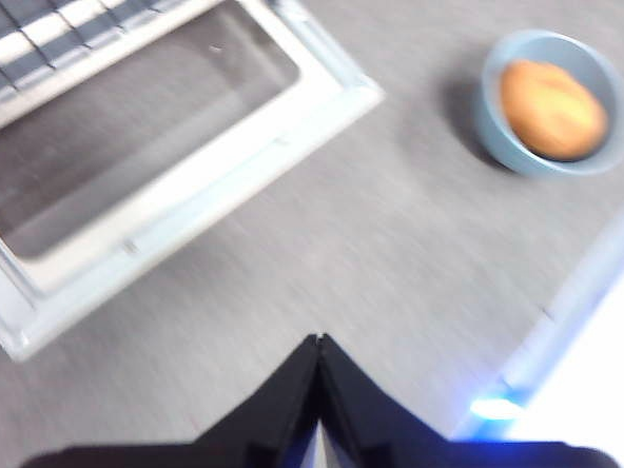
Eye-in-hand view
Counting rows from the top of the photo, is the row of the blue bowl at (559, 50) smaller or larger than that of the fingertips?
Smaller
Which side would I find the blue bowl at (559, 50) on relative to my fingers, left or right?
Right
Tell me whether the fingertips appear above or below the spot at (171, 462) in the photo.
Above
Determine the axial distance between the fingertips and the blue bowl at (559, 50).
319mm
